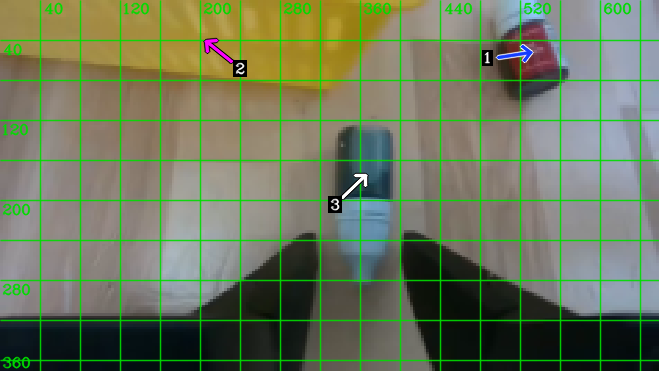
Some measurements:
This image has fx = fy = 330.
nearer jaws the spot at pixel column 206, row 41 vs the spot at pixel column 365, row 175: The spot at pixel column 365, row 175
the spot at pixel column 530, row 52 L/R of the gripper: Right
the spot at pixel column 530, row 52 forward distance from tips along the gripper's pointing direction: 0.037m
